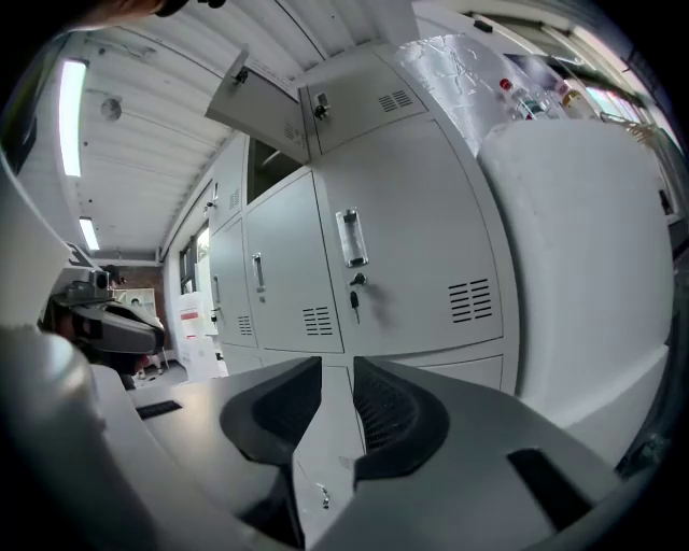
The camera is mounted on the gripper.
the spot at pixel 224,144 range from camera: 122.1 cm.
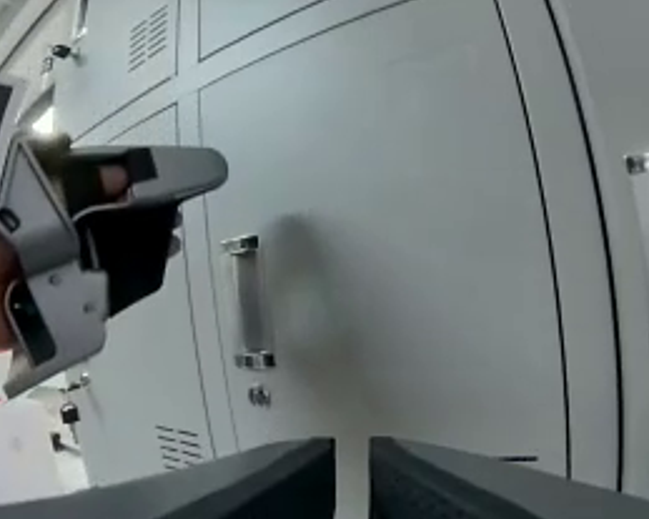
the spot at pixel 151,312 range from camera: 36.3 cm.
